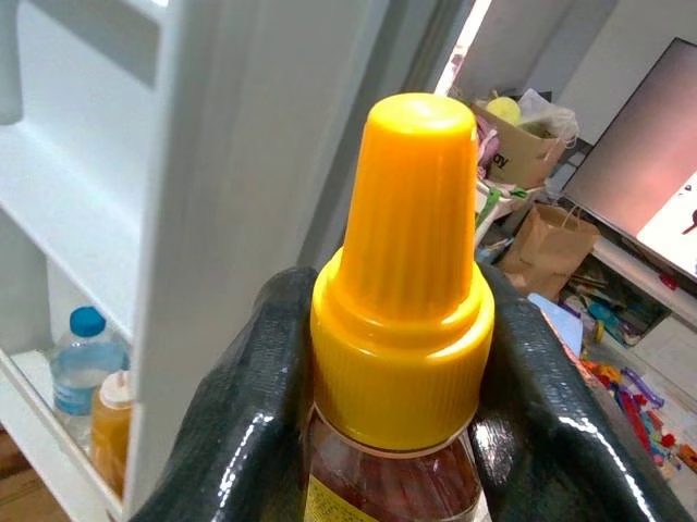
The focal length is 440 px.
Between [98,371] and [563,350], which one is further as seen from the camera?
[98,371]

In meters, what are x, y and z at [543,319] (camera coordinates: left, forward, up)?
(-0.032, 0.071, -0.010)

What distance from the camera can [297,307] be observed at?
73 mm

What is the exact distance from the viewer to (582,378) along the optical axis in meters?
0.060

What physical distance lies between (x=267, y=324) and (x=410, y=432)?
0.028 meters

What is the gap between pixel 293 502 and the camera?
0.064 m

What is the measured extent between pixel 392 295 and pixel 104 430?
1.547 feet

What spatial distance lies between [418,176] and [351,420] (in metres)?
0.040

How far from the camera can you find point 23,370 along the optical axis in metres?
0.588

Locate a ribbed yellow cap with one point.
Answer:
[402, 295]

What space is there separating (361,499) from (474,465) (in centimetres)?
2.3

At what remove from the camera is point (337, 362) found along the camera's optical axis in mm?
66

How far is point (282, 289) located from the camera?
0.257 feet

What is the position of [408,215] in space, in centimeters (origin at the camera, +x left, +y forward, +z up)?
(-0.8, 5.8, 0.5)

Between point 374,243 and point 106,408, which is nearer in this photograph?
point 374,243

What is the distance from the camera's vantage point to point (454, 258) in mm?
61

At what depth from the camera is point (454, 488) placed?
79 mm
